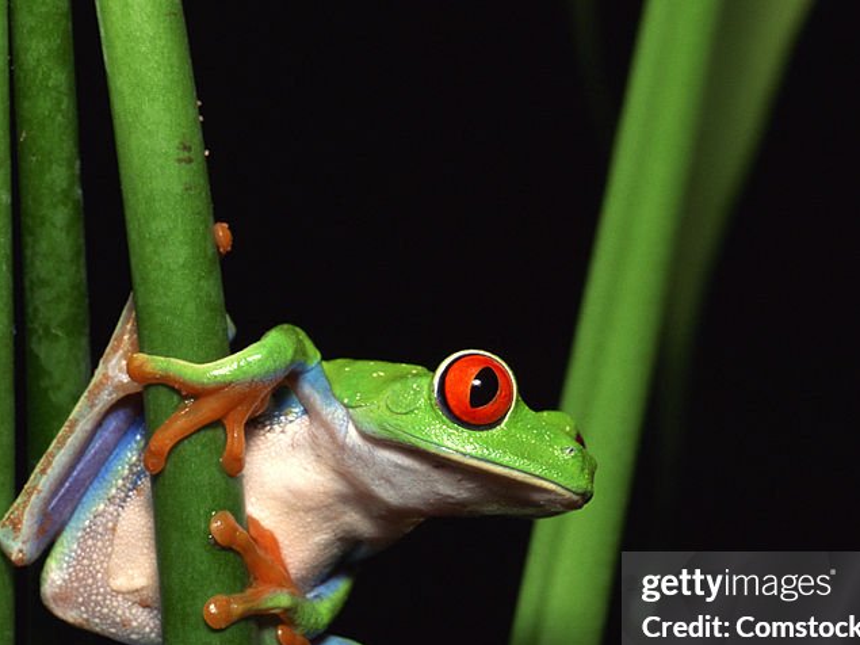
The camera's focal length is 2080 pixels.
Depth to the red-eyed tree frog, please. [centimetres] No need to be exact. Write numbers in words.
Twenty centimetres
